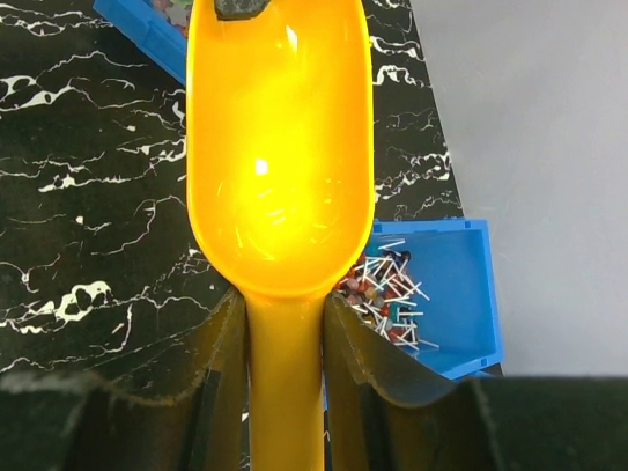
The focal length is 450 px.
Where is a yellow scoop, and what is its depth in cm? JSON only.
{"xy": [281, 105], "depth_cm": 14.6}
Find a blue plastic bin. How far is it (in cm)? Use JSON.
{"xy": [119, 5], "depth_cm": 33.8}
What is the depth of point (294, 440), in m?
0.132
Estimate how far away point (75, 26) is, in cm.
36.7
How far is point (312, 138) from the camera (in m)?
0.146
